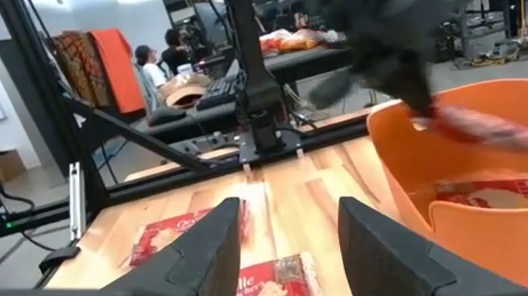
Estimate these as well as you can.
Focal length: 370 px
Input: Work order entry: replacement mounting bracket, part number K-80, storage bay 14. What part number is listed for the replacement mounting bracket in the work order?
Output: The listed part number is K-80.
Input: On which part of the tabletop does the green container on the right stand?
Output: The container is orange, not green; it stands at the table's right side.
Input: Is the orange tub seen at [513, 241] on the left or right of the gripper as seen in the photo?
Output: right
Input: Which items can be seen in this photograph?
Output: The view includes a wooden tabletop, red packets, a plastic container, dark gripper fingers, a black metal frame, and people seated in the background.
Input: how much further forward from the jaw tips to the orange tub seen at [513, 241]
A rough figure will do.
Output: about 10 centimeters
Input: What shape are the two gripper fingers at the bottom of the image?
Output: They are elongated, angular wedges that narrow toward their upper ends.
